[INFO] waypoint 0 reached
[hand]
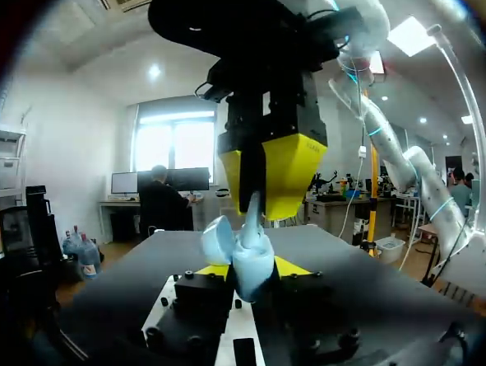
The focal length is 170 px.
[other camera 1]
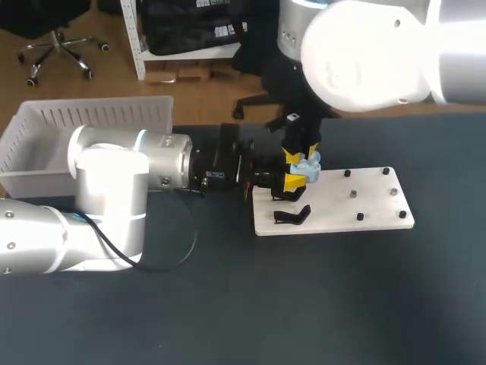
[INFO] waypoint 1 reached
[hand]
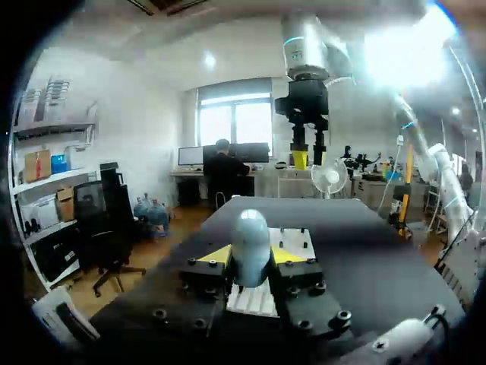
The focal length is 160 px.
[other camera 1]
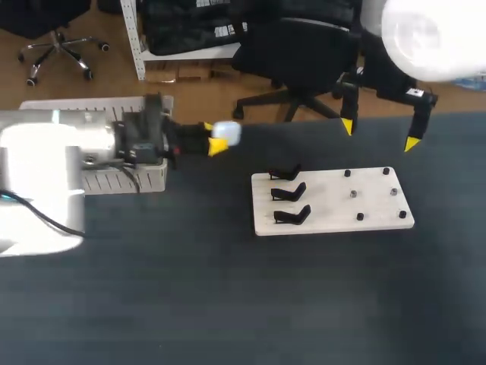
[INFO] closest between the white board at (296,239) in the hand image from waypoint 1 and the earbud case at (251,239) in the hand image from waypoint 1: earbud case
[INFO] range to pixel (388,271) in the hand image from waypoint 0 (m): 0.24
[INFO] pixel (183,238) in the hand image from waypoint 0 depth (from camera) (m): 0.58
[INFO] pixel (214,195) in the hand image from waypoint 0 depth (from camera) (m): 2.63
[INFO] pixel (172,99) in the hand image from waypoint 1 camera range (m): 2.65
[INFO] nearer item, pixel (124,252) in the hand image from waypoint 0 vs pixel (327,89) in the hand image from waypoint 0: pixel (124,252) in the hand image from waypoint 0
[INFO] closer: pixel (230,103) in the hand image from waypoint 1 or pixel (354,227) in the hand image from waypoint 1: pixel (354,227) in the hand image from waypoint 1
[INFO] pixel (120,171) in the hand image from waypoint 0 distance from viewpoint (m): 2.66
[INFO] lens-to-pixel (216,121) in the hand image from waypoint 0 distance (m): 2.85
